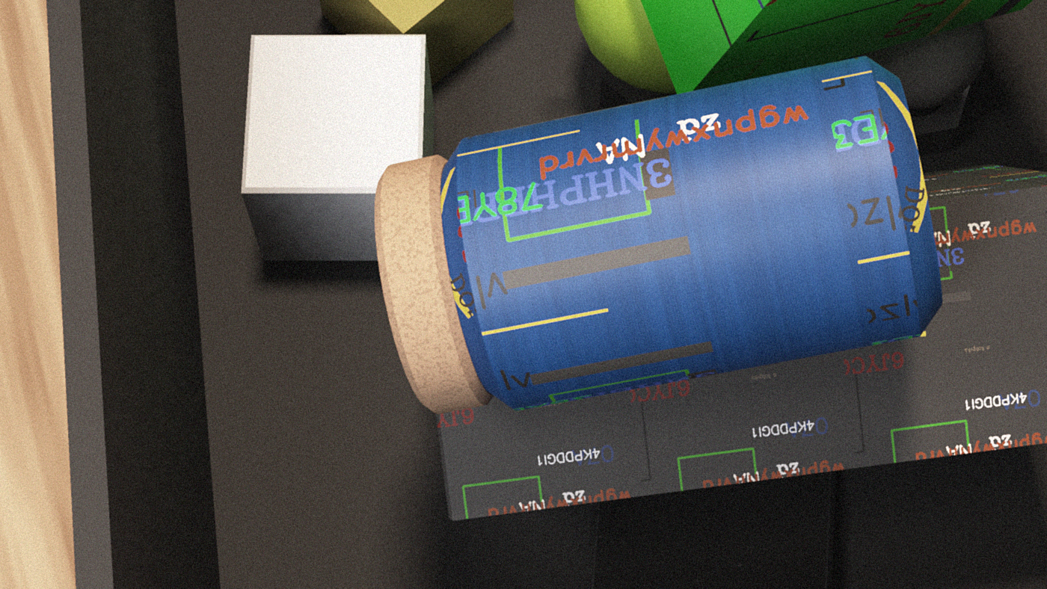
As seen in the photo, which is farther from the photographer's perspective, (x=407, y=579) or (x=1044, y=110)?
(x=1044, y=110)

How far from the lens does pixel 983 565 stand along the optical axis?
588 mm

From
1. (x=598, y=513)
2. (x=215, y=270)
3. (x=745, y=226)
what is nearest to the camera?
(x=745, y=226)

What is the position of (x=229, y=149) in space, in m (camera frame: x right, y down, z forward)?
(-0.092, -0.046, 0.642)

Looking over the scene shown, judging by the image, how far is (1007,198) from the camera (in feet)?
1.658

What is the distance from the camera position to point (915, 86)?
59.9 cm

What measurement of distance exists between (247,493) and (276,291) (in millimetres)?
64

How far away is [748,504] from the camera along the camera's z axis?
58.4cm

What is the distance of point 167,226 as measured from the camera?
575 millimetres

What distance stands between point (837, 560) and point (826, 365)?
10.2 cm

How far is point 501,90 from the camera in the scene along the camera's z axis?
0.648 meters

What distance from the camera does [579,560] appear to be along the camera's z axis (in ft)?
1.938

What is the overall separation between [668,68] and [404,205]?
0.443 feet

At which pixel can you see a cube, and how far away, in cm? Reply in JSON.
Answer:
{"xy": [330, 137], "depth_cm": 58.6}

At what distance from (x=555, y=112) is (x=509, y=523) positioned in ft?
0.441

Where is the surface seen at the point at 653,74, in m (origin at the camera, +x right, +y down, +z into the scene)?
(0.037, -0.063, 0.590)

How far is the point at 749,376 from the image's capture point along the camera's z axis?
1.662 ft
